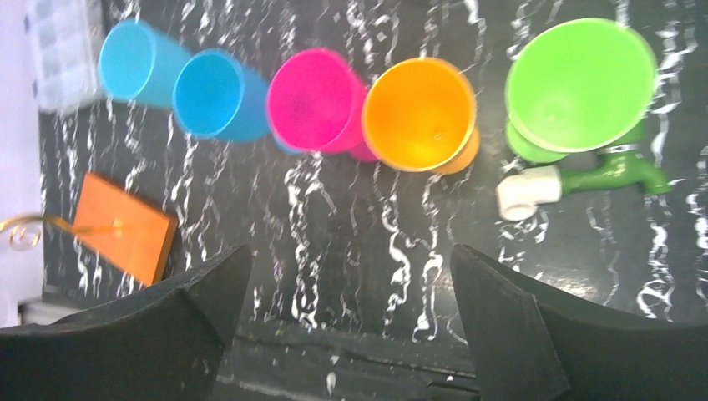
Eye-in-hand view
> point (x=214, y=251) further from lens than the green plastic goblet
Yes.
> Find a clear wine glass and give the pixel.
No clear wine glass in this image.
